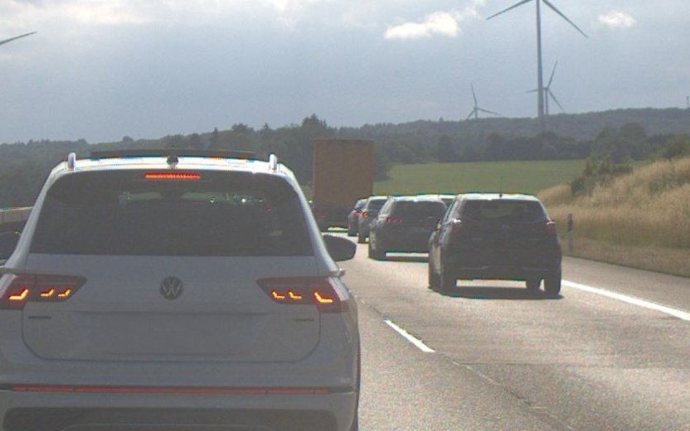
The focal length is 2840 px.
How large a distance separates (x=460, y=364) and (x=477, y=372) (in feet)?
2.43

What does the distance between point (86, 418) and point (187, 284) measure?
747mm

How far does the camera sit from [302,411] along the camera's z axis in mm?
12709

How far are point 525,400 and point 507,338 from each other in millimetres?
7958

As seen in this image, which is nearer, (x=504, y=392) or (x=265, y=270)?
(x=265, y=270)

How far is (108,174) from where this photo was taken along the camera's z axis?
13233 millimetres

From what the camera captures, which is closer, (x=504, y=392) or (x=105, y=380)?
(x=105, y=380)

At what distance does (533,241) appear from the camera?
134 ft

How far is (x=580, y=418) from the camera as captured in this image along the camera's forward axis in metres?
18.9

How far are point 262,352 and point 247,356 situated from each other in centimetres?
7

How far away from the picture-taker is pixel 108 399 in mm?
12753

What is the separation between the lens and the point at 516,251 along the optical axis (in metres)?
40.6

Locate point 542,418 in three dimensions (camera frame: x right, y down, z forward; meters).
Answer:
(1.31, 1.34, 18.92)

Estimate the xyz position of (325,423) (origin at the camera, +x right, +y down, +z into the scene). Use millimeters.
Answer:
(-88, 924, 12711)

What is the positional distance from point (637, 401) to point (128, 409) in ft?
27.6

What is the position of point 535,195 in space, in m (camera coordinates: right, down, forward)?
(2.72, -0.29, 40.87)

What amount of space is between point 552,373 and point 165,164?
9029 mm

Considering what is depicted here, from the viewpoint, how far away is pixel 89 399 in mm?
12724

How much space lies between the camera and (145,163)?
48.9 feet

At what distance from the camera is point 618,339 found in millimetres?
29142
